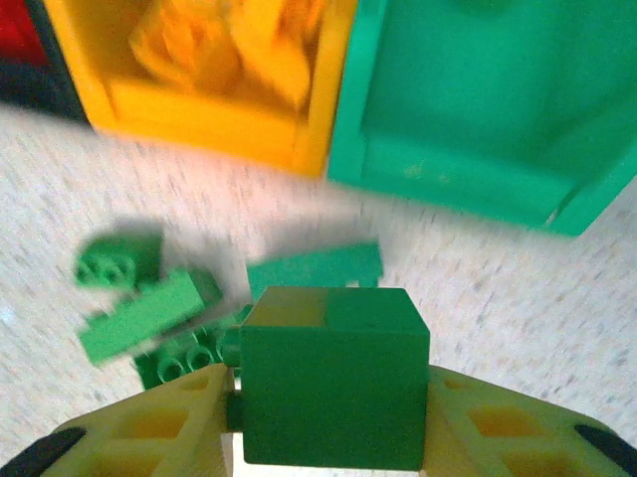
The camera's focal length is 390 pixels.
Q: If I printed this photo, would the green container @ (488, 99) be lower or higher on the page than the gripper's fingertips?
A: The green container @ (488, 99) is higher in the photo.
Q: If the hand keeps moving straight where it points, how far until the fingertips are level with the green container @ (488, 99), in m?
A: 0.157 m.
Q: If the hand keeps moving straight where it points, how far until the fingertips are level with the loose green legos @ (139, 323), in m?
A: 0.081 m.
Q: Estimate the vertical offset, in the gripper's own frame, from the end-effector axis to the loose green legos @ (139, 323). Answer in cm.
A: It's 4.5 cm down.
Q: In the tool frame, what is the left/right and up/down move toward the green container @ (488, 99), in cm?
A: It's 9.0 cm right and 4.9 cm up.
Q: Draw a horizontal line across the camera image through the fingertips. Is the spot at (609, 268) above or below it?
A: The spot at (609, 268) appears above the fingertips in the camera image.
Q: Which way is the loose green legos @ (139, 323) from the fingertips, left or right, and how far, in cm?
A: That's 8.8 cm left.
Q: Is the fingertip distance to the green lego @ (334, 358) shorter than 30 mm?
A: Yep.
